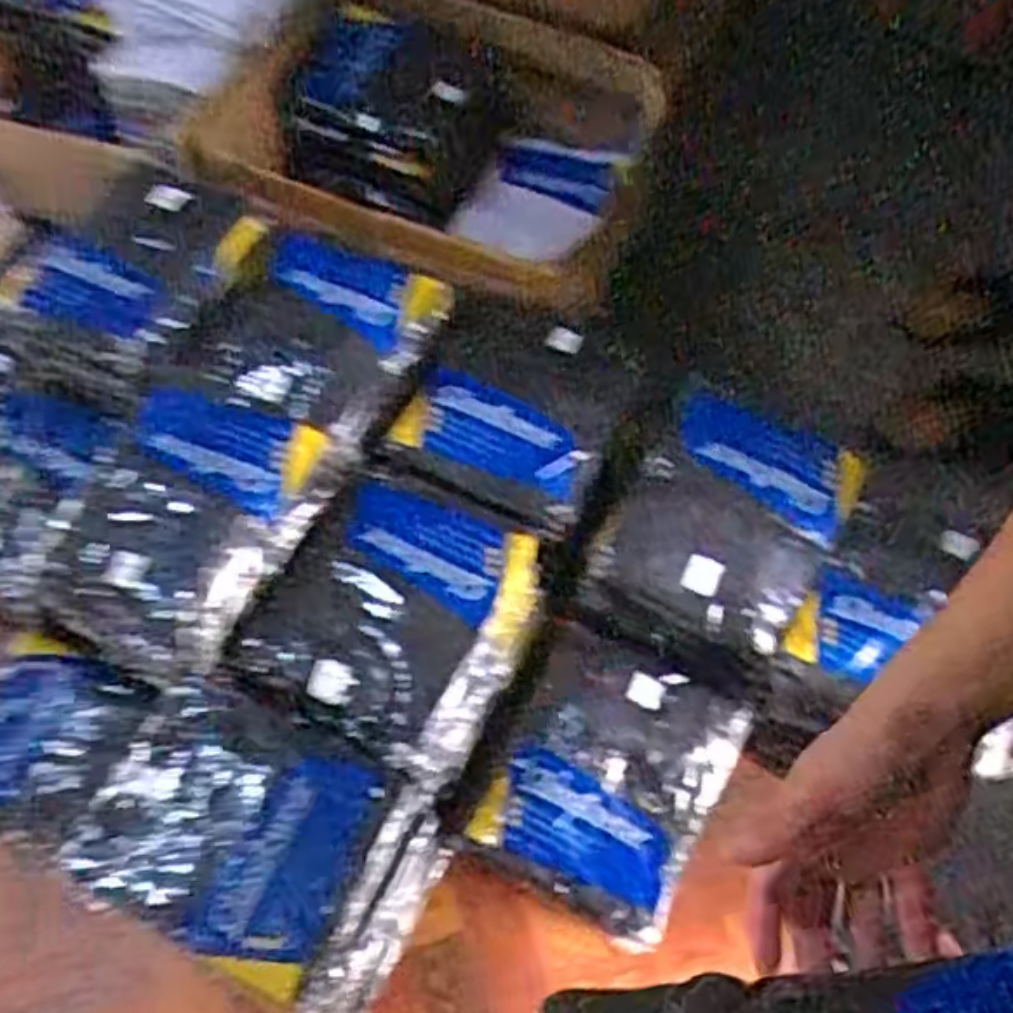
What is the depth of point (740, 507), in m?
1.10
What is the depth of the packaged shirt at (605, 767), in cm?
111.7
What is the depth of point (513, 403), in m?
1.20
